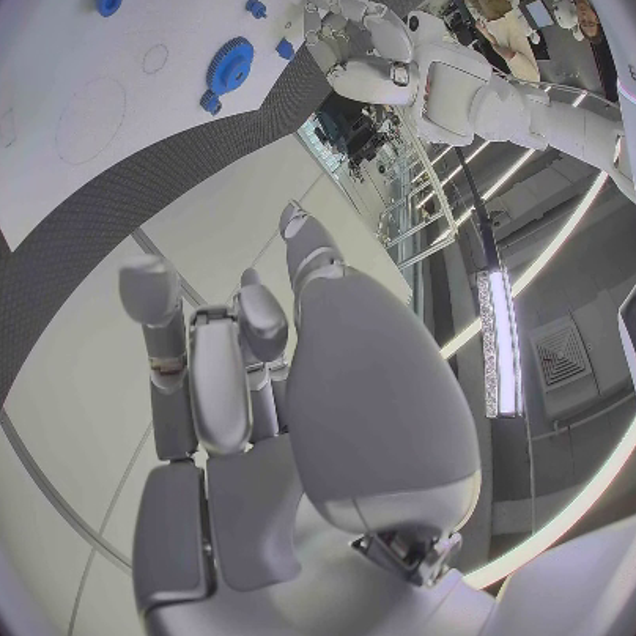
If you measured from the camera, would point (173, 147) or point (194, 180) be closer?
point (173, 147)
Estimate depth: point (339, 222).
1420mm
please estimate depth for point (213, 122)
240mm
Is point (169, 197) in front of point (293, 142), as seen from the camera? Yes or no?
yes
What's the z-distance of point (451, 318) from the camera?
2570mm
